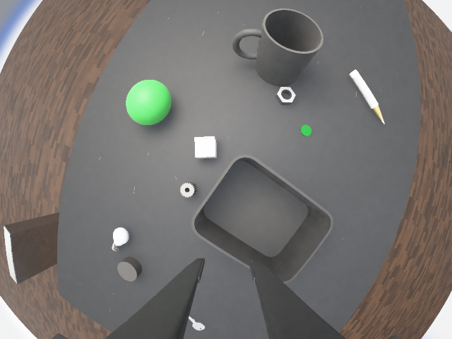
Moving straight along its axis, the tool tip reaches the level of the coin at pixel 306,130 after 147 mm.
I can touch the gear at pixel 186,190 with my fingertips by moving 57 mm left, 39 mm up and 138 mm forward.
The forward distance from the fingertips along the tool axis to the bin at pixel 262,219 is 150 mm.
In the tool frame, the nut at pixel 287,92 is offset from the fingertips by 94 mm right, 188 mm up and 141 mm forward.
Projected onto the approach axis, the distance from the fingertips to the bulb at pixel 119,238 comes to 131 mm.
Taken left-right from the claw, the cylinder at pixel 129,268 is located 161 mm left.
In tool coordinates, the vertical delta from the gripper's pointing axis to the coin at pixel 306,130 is 129 mm up.
